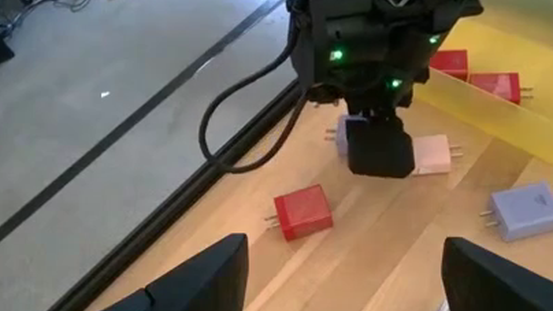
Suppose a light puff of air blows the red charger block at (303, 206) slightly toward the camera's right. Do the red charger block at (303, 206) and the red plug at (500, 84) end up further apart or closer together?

closer together

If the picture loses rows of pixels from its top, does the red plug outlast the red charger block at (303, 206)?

no

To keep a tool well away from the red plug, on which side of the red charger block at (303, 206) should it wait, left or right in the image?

left

